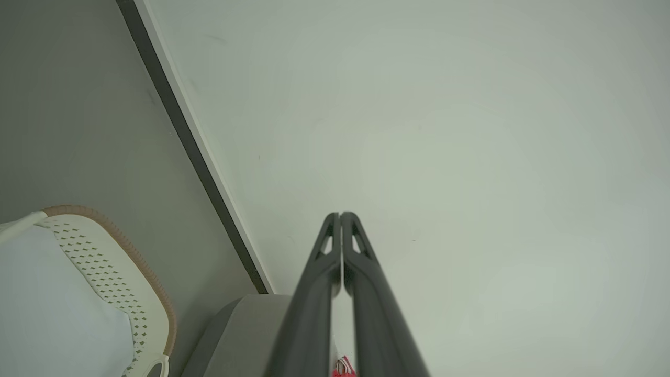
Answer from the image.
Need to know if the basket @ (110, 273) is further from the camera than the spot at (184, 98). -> No.
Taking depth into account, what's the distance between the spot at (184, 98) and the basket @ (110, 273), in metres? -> 0.428 m.
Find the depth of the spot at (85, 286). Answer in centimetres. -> 38.7 cm.
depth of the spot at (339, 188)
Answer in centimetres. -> 71.9 cm.
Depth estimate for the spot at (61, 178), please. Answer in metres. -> 0.403 m.
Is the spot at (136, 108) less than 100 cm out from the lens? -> Yes.
